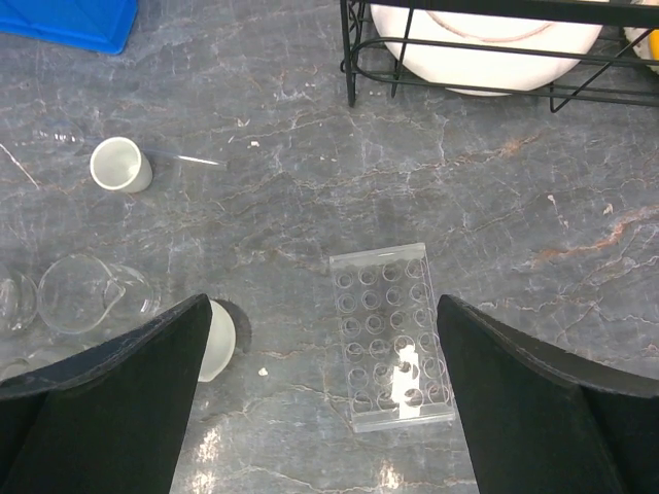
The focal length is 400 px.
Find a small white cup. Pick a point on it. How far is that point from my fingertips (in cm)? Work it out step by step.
Where the fingertips would meet: at (322, 304), depth ≈ 14.9 cm
Small white cup: at (118, 165), depth ≈ 34.7 cm
Forward = object depth - fingertip depth = 34.7 - 14.9 = 19.8 cm
Right of the fingertips ≈ -17.9 cm
Down from the fingertips ≈ -9.3 cm
Distance = √(forward² + right² + down²) = √(19.8² + (-17.9)² + (-9.3)²) = 28.3 cm
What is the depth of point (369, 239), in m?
0.350
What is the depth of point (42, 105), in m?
0.392
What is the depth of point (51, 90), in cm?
39.4
